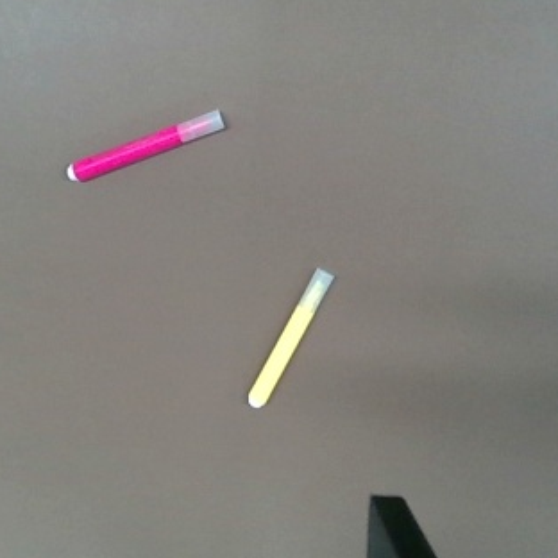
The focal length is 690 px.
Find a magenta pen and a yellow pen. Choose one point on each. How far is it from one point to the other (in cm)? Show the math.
Magenta pen: at (210, 122), depth ≈ 55.6 cm
Yellow pen: at (310, 301), depth ≈ 57.9 cm
Offset in the image plane ≈ 16.7 cm
Depth offset = 57.9 - 55.6 = 2.3 cm
Distance = √(offset in the image plane² + depth offset²) = √(16.7² + 2.3²) = 16.9 cm
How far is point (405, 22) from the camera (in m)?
0.529
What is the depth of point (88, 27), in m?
0.550
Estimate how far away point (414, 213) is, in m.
0.559
